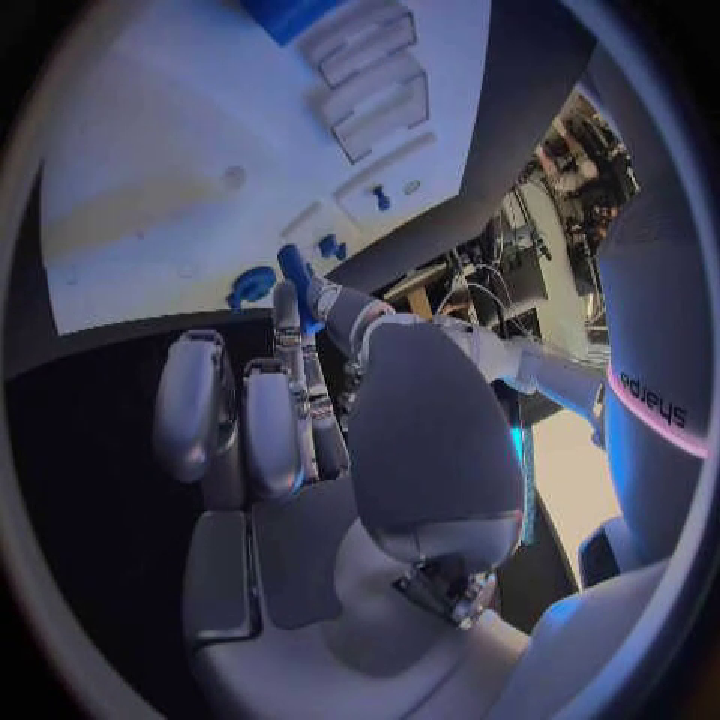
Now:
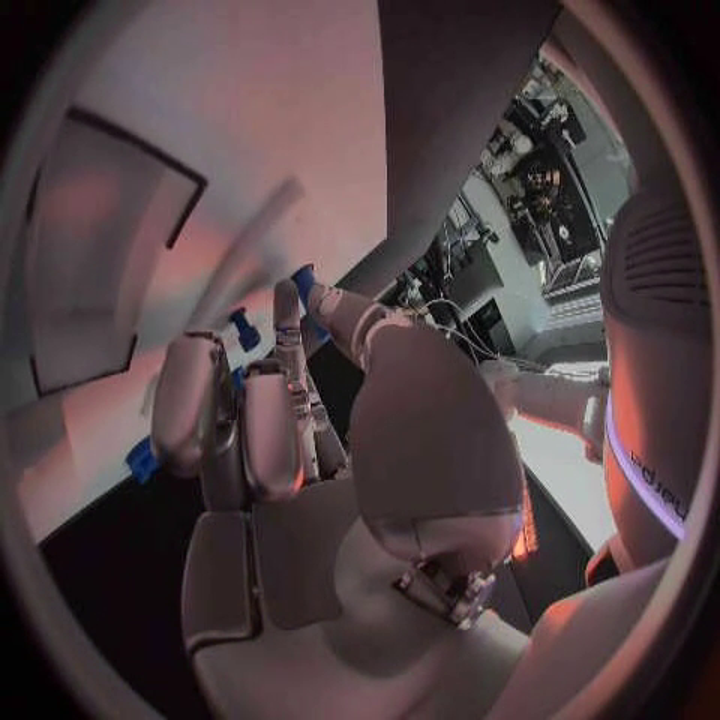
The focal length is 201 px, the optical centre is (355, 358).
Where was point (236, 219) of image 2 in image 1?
[409, 139]
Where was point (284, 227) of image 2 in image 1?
[420, 155]
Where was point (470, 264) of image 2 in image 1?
[518, 268]
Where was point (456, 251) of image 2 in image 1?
[508, 251]
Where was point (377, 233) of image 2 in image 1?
[453, 189]
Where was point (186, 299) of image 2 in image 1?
[371, 162]
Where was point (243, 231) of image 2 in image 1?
[408, 146]
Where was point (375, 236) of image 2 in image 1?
[452, 191]
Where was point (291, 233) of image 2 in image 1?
[420, 160]
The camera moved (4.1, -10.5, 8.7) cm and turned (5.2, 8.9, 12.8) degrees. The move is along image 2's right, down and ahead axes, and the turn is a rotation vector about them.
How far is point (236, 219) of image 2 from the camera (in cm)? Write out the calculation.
Same point in image 1: (409, 139)
Lens distortion: too large to triangulate
Depth by eye ≈ 6.7 cm
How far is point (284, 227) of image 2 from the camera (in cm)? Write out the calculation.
Same point in image 1: (420, 155)
Lens distortion: too large to triangulate
Depth by eye ≈ 9.5 cm
